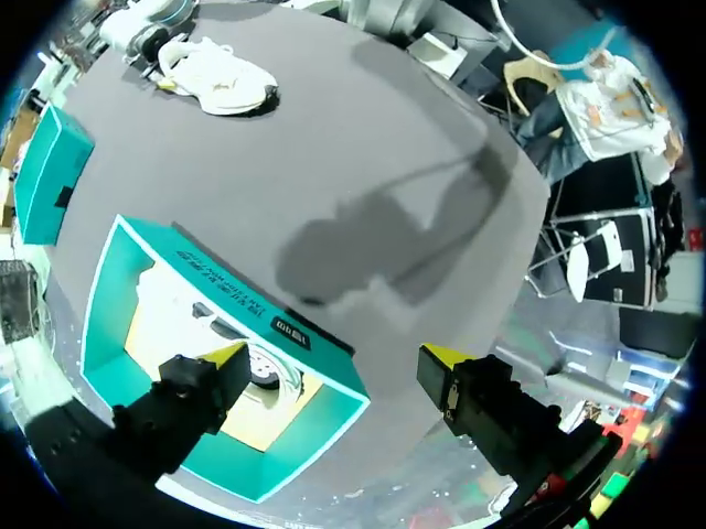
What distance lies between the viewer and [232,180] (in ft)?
1.080

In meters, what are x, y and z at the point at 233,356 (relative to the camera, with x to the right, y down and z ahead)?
(-0.048, 0.040, 0.087)

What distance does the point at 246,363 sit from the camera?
10.0 cm

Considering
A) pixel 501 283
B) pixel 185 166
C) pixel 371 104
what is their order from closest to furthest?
pixel 185 166 → pixel 371 104 → pixel 501 283

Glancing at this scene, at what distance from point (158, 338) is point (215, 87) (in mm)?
420

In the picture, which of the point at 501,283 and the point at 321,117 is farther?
the point at 501,283

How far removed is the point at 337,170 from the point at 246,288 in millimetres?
232

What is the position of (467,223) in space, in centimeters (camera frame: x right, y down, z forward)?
(23.2, -7.7, 39.7)

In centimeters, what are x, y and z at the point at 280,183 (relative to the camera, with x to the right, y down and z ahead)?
(-10.1, -12.6, 34.3)

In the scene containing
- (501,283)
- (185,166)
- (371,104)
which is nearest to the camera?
(185,166)

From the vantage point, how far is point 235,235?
0.333m

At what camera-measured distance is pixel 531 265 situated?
134.4 centimetres

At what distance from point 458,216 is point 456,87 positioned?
1.101 feet

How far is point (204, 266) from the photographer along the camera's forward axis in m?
0.275

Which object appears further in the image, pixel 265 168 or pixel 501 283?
pixel 501 283

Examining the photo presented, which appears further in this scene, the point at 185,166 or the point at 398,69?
the point at 398,69

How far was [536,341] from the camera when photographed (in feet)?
4.663

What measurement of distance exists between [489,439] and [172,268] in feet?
0.877

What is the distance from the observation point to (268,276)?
0.343 m

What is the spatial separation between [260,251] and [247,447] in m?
0.385

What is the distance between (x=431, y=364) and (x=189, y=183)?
1.371 feet

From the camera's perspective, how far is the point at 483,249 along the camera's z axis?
405 millimetres

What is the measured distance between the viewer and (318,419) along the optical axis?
283 millimetres
